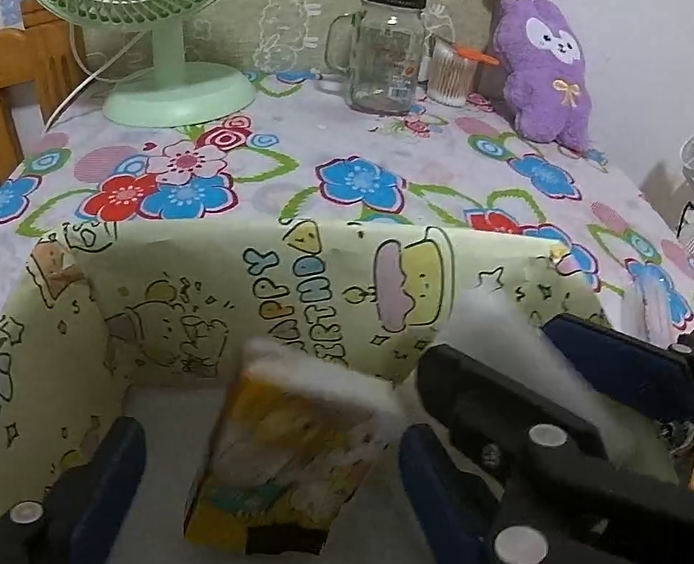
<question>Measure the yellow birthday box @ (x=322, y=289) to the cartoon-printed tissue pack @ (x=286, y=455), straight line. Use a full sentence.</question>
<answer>The distance from the yellow birthday box @ (x=322, y=289) to the cartoon-printed tissue pack @ (x=286, y=455) is 6.2 centimetres.</answer>
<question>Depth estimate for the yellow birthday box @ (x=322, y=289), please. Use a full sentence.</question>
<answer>The yellow birthday box @ (x=322, y=289) appears at a camera distance of 15.8 centimetres.</answer>
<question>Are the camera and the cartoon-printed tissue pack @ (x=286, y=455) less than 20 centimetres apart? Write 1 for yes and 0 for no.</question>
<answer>1</answer>
